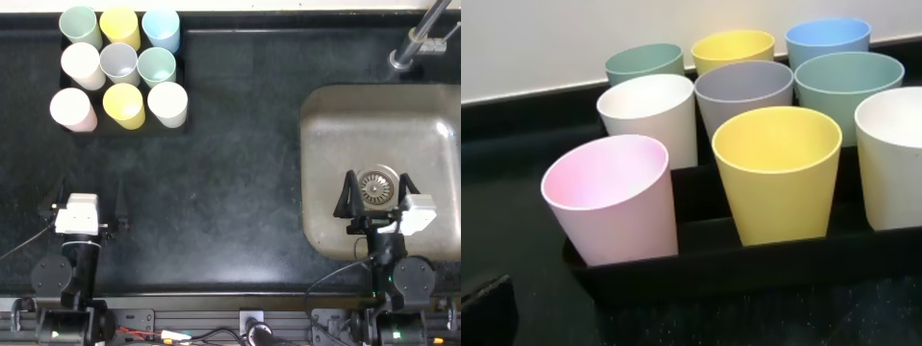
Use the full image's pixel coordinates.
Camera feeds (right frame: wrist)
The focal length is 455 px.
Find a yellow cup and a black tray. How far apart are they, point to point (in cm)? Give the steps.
Yellow cup: pixel (777, 174), depth ~ 25.9 cm
Black tray: pixel (788, 266), depth ~ 28.7 cm
Gap across the image ~ 6.0 cm
Depth gap = 28.7 - 25.9 = 2.8 cm
Distance = sqrt(gap across the image**2 + depth gap**2) = sqrt(6.0**2 + 2.8**2) = 6.6 cm
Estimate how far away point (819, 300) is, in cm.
29.2
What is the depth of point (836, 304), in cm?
28.8
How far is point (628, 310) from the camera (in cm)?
30.9
